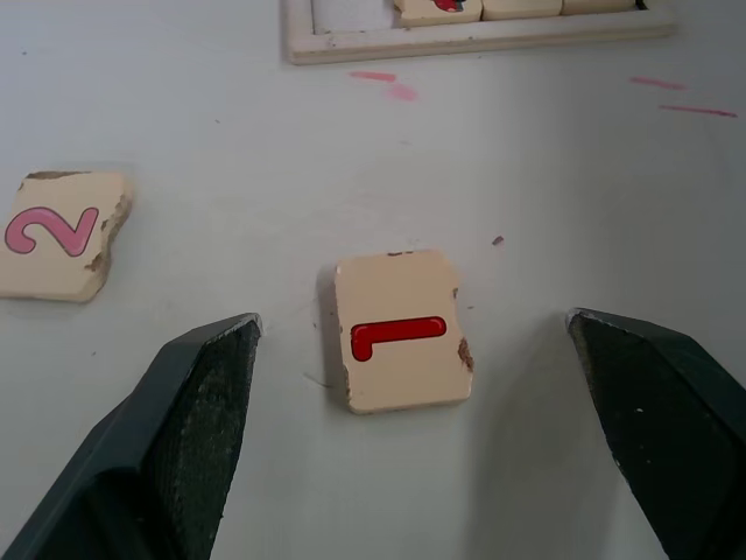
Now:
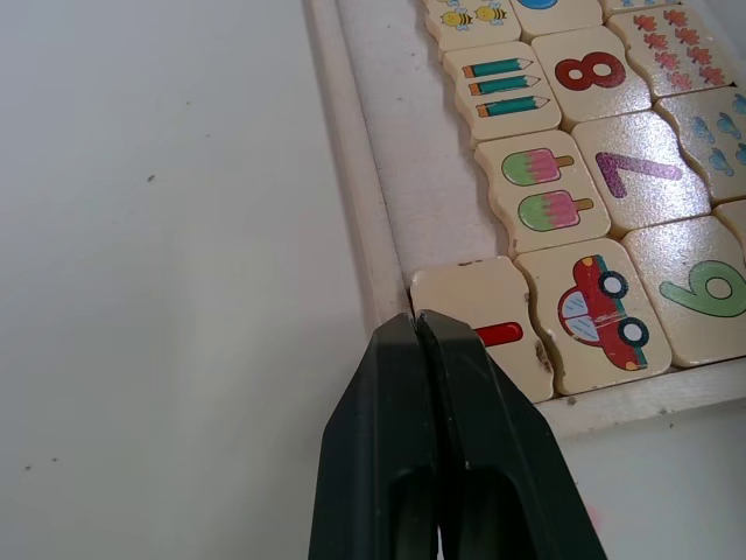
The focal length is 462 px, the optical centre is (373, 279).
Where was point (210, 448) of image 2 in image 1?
[155, 44]
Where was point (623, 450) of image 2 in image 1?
[440, 60]
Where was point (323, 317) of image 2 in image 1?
out of view
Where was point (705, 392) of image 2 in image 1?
[502, 31]
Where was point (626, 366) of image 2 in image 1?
[448, 10]
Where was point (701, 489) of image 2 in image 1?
[489, 81]
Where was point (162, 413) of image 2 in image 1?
[126, 28]
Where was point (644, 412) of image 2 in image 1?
[457, 38]
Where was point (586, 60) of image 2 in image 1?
out of view
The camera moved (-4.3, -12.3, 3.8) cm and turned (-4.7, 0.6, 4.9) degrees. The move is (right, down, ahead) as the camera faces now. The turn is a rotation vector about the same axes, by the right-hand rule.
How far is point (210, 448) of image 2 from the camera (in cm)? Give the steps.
In image 1: (155, 44)
Lens distortion: small
With the camera's turn undone = (155, 44) rotated by (4.7, -0.6, -4.9) degrees = (117, 14)
Disparity in y = 14 - 448 = -434 px
Pixels from centre = 14 - 279 = -265 px
Depth = (focal length * move down - pixels from centre * move ahead) / disparity = (462 * (-12.3) - (-265) * 3.8) / (-434) = (-5682.6 - (-1007)) / (-434) = -4675.6 / (-434) = 10.8 cm
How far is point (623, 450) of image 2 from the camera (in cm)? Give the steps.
In image 1: (440, 60)
Lens distortion: small
With the camera's turn undone = (440, 60) rotated by (4.7, -0.6, -4.9) degrees = (417, 7)
Disparity in y = 7 - 450 = -443 px
Pixels from centre = 7 - 279 = -272 px
Depth = (focal length * move down - pixels from centre * move ahead) / disparity = (462 * (-12.3) - (-272) * 3.8) / (-443) = (-5682.6 - (-1033.6)) / (-443) = -4649 / (-443) = 10.5 cm
